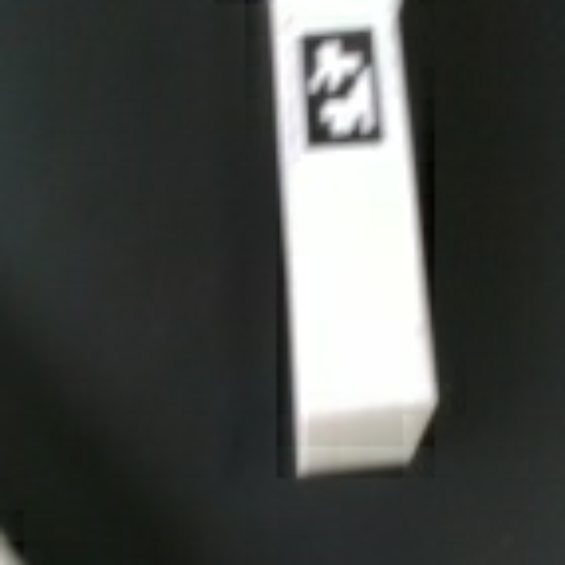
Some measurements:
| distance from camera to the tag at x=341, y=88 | 6in. |
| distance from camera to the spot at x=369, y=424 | 6in. |
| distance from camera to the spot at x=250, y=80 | 8in. |
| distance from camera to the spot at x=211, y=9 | 8in. |
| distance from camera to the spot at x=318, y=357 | 6in. |
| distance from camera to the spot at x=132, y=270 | 7in. |
